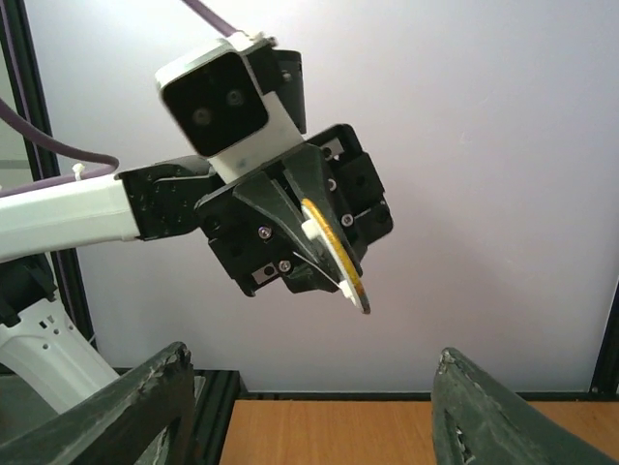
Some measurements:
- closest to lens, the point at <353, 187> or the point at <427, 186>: point at <353, 187>
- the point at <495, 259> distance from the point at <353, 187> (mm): 563
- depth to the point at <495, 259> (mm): 680
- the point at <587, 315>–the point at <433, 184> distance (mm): 408
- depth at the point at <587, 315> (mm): 715
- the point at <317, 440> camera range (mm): 599
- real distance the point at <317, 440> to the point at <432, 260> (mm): 359
